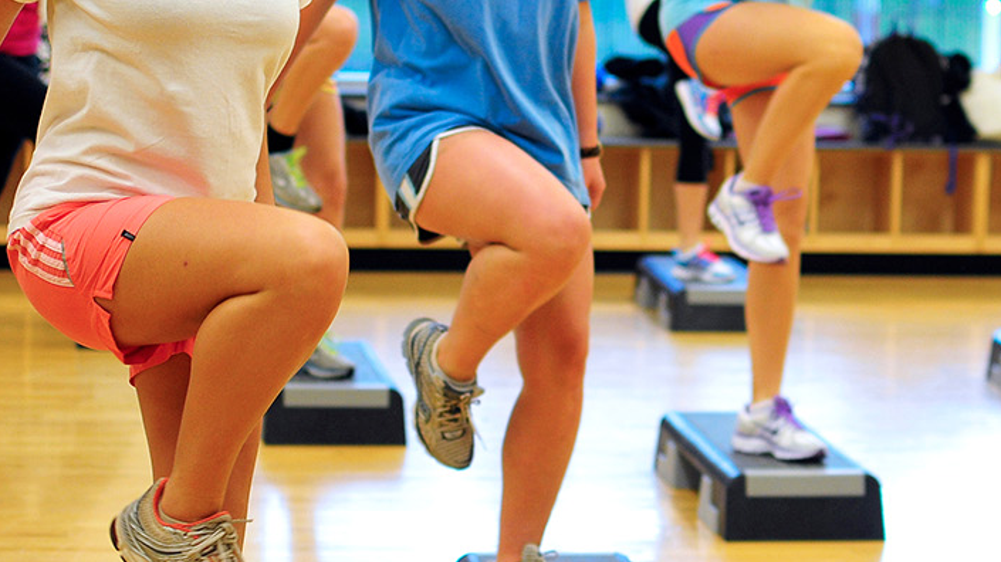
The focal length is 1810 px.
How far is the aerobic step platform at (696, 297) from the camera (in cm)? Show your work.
Opposite edges: (634, 292), (746, 292)
Actual size ≈ 37.7 cm
Size in the image = 746 − 634 = 112 px
Depth = focal length × actual size / size in the image = 1810 × 37.7 / 112 = 609.3 cm
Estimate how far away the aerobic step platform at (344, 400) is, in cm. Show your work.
Opposite edges: (264, 417), (404, 416)
Actual size ≈ 33.9 cm
Size in the image = √((404 − 264)² + (417 − 416)²) = 140 px
Depth = focal length × actual size / size in the image = 1810 × 33.9 / 140 = 438.3 cm
